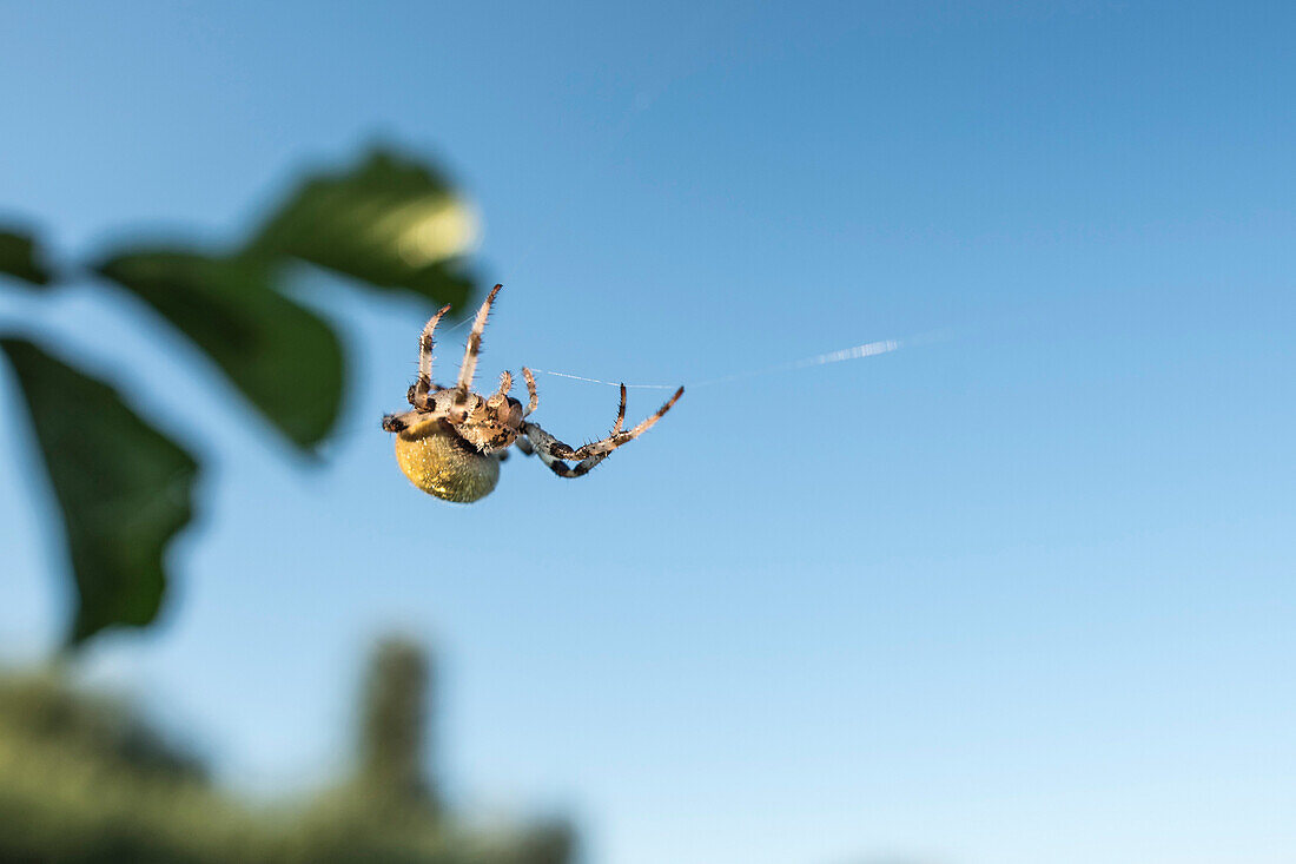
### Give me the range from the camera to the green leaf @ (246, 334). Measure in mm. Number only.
181

